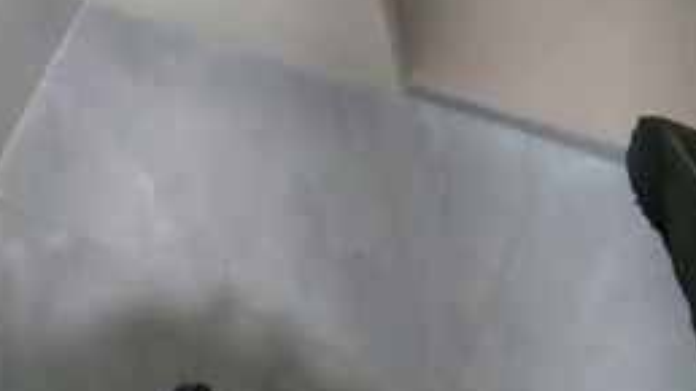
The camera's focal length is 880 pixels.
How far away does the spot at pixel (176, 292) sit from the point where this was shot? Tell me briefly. Looking through the camera, the spot at pixel (176, 292) is about 35.8 in away.
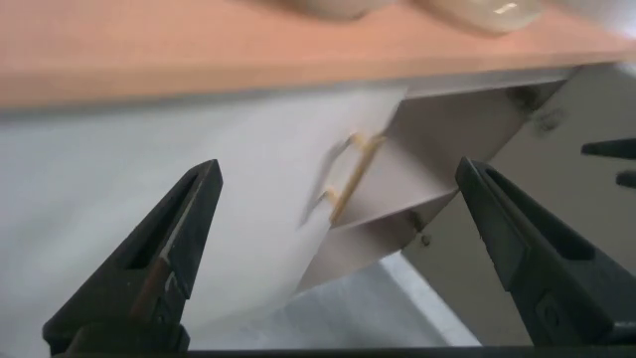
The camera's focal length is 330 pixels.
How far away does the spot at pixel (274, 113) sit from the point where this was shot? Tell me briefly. Looking through the camera, the spot at pixel (274, 113) is about 8.7 in away.
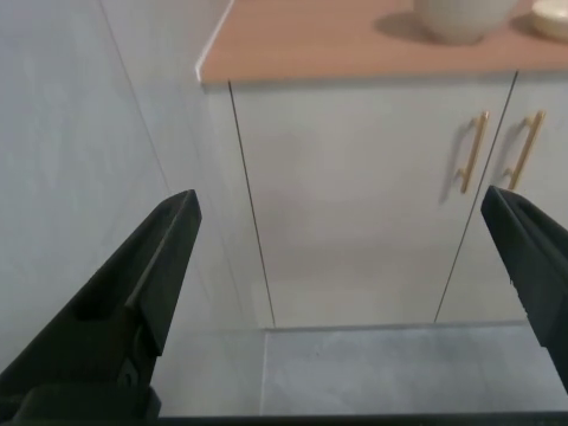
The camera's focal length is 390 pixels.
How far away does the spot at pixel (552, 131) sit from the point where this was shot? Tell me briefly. Looking through the camera, the spot at pixel (552, 131) is about 21.5 in away.
